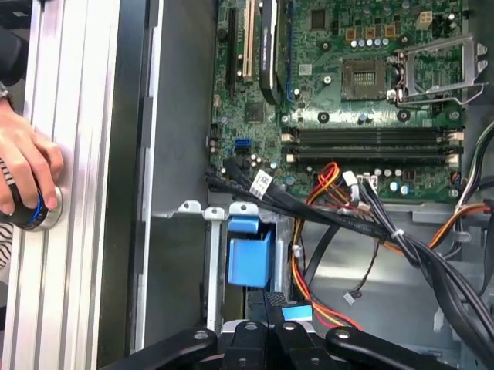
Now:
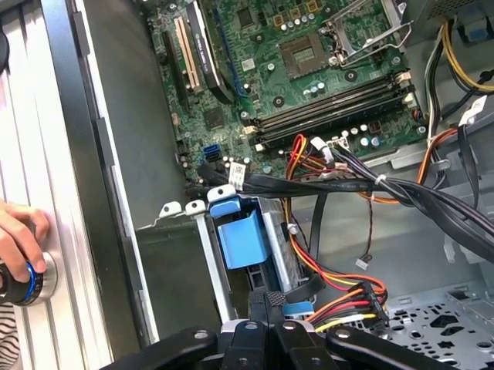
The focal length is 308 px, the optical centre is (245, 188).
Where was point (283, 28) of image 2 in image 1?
[353, 44]
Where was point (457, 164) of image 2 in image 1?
[476, 240]
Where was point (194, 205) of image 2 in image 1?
[214, 211]
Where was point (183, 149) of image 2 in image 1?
[215, 134]
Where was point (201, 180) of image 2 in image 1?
[223, 170]
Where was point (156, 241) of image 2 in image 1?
[165, 222]
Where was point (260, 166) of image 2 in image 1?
[284, 174]
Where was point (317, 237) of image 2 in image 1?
[316, 264]
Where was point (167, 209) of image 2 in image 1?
[187, 206]
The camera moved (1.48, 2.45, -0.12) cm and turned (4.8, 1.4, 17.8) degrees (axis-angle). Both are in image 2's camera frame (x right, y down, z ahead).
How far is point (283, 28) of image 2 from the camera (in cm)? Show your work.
Match in image 1: (353, 44)
Lens distortion: small
Corrected for the turn = (353, 44) rotated by (-4.8, -1.4, -17.8) degrees = (298, 51)
Shift in y = 51 − 28 = 23 px
Pixels from centre = 51 − 188 = -137 px
Depth = (focal length × move down − pixels from centre × move ahead) / shift = (308 × 2.45 − (-137) × (-0.12)) / 23 = (754.6 − 16.44) / 23 = 738.16 / 23 = 32.1 cm
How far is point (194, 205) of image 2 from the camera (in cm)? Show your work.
Match in image 1: (214, 211)
Lens distortion: small
Corrected for the turn = (214, 211) rotated by (-4.8, -1.4, -17.8) degrees = (219, 247)
Shift in y = 247 − 205 = 42 px
Pixels from centre = 247 − 188 = 59 px
Depth = (focal length × move down − pixels from centre × move ahead) / shift = (308 × 2.45 − 59 × (-0.12)) / 42 = (754.6 − (-7.08)) / 42 = 761.68 / 42 = 18.1 cm
